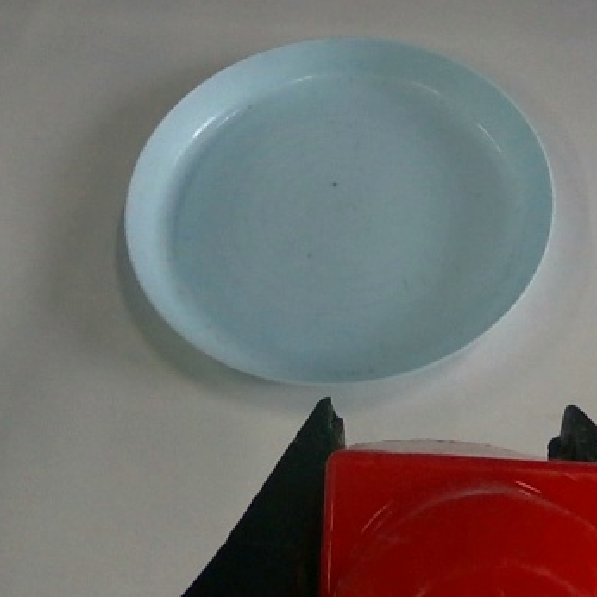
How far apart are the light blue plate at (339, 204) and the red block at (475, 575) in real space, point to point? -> 25.7 cm
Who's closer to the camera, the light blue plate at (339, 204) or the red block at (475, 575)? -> the red block
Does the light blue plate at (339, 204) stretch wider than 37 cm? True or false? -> false
